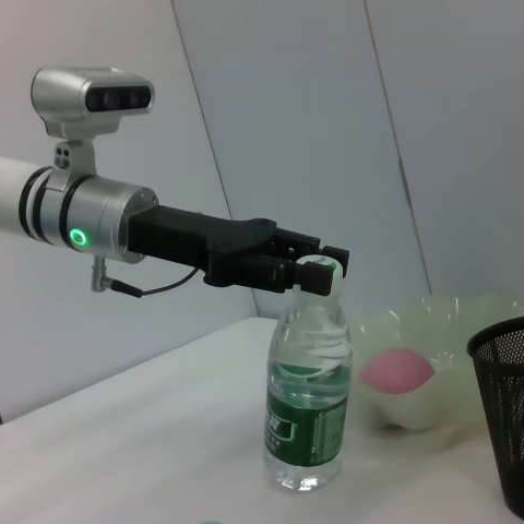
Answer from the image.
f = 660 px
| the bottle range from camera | 46 cm |
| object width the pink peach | 6 cm |
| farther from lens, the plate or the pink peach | the plate |
